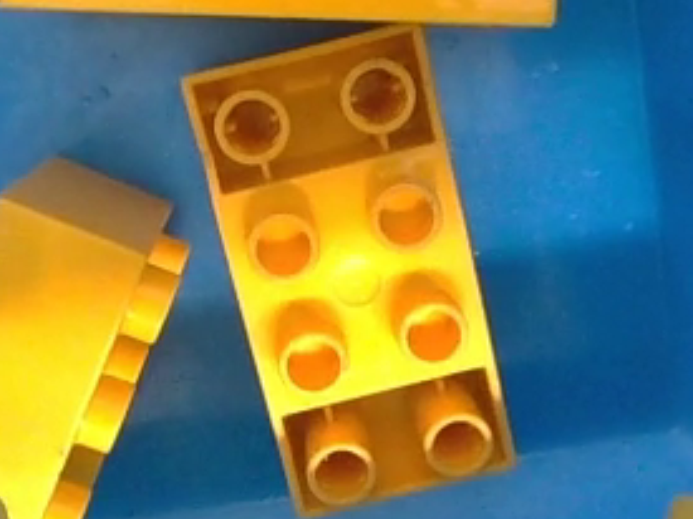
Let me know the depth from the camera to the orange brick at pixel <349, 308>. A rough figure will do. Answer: 0.13 m
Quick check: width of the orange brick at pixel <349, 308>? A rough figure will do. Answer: 0.03 m
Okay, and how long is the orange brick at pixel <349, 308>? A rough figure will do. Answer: 0.06 m
